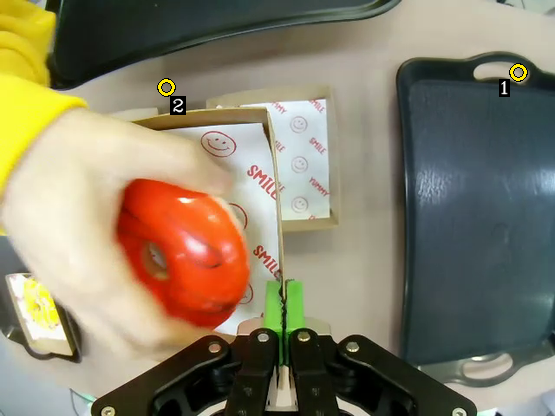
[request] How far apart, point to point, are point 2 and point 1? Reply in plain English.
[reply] Point 2 and point 1 sit about 435mm from each other.
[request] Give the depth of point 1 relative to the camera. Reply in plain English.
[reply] Measured from the camera, point 1 is 271mm away.
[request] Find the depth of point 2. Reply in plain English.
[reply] From the lens, point 2 is about 347mm away.
